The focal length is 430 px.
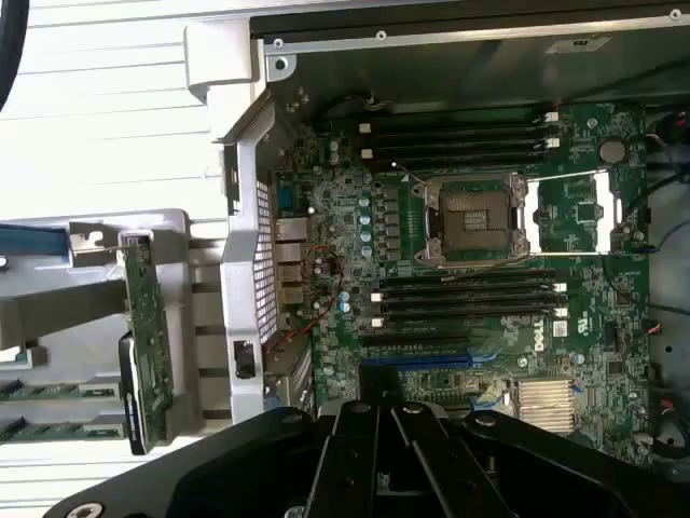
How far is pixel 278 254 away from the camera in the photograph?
33.3 centimetres

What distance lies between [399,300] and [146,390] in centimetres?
20.9

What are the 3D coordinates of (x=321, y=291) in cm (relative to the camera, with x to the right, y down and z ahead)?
(-1.9, 2.3, 35.5)

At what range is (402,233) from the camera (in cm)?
35.5

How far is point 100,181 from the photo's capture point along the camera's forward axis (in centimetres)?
38.7

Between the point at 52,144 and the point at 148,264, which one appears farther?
the point at 52,144

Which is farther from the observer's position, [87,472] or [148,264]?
[87,472]

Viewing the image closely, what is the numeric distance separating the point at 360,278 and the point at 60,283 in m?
0.275

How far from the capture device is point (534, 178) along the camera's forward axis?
34.5 cm

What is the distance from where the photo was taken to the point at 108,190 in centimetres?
38.7

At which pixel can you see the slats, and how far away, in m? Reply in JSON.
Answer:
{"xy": [109, 108], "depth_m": 0.383}

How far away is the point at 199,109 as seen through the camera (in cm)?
38.0

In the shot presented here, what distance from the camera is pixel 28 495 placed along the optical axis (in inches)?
15.94

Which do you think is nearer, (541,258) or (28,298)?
(28,298)

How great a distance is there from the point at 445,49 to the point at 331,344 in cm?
23.9

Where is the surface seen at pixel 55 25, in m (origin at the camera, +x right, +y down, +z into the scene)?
(-0.261, -0.216, 0.380)

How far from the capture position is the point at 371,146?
0.343 metres

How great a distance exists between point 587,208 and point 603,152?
0.047m
